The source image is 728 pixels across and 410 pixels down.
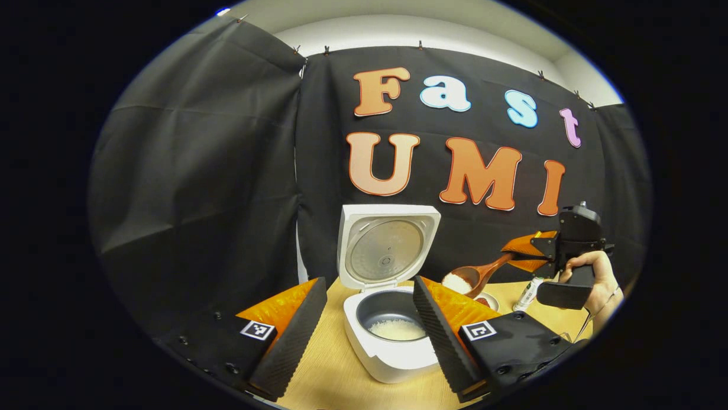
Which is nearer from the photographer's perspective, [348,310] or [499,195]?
[348,310]

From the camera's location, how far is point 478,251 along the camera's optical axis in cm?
72.9

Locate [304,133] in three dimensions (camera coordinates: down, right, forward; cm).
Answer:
(-42.1, -31.1, 88.5)

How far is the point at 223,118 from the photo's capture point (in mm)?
474

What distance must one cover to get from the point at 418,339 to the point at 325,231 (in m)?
0.759

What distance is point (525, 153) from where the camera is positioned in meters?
0.607

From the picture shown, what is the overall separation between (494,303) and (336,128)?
1118 mm

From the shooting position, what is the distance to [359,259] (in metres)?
0.369

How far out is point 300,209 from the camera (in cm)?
95.0

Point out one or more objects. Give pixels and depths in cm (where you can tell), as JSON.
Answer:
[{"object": "white rice cooker", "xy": [392, 355]}, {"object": "wooden spoon", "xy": [469, 279]}, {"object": "little rice", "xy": [397, 329], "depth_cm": 42.1}]

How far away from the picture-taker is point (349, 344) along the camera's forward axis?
1.258 ft

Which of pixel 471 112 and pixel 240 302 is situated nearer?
pixel 240 302

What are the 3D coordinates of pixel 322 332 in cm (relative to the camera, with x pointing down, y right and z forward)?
(42.1, -12.4, 42.1)

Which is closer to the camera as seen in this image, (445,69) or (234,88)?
(234,88)

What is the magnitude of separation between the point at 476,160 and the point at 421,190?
0.952 ft

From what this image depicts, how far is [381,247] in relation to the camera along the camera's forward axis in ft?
1.240

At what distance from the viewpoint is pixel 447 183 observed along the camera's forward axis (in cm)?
73.6

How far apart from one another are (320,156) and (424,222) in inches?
27.14
